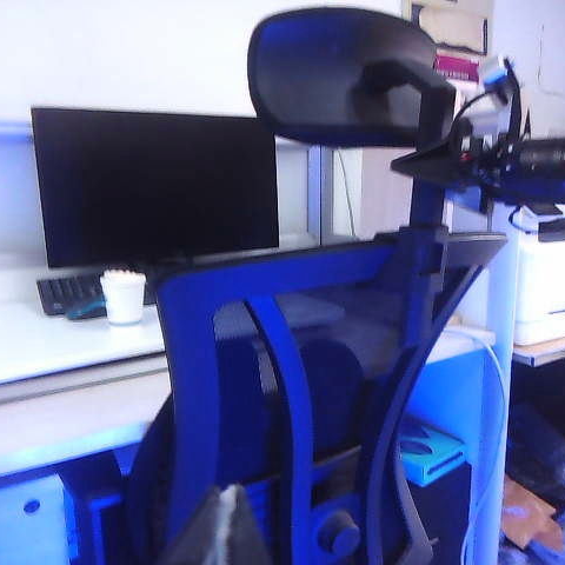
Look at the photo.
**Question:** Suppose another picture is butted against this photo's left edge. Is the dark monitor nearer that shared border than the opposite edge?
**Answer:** Yes.

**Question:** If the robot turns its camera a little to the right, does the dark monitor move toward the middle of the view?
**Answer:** No.

